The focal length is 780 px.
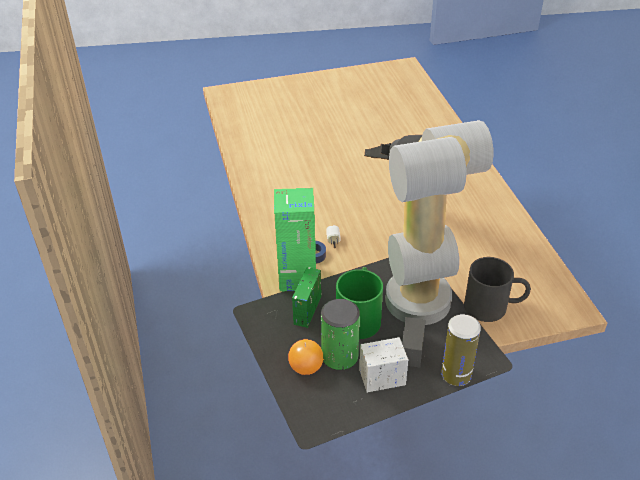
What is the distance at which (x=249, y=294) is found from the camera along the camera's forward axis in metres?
2.41

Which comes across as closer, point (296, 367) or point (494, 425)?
point (296, 367)

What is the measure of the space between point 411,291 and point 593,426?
899 millimetres

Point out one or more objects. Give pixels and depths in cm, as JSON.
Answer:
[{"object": "box", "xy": [294, 234], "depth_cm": 143.6}]

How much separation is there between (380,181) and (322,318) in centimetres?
56.2

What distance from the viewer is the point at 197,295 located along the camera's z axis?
2.41 m

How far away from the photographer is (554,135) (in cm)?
303.5

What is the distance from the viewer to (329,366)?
4.546 ft

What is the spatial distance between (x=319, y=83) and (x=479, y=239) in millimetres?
728

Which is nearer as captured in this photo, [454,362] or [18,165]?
[18,165]

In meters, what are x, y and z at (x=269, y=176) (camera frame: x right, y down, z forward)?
(-0.118, -0.149, 1.816)

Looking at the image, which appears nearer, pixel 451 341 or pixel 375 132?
pixel 451 341

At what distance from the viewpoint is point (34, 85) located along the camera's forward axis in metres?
1.10

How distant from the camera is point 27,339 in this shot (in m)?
2.29

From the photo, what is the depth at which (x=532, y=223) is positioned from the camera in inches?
66.16

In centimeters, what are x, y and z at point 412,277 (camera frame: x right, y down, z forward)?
(16.5, 6.7, 138.6)

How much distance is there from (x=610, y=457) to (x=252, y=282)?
114.3cm

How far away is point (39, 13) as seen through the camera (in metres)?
1.32
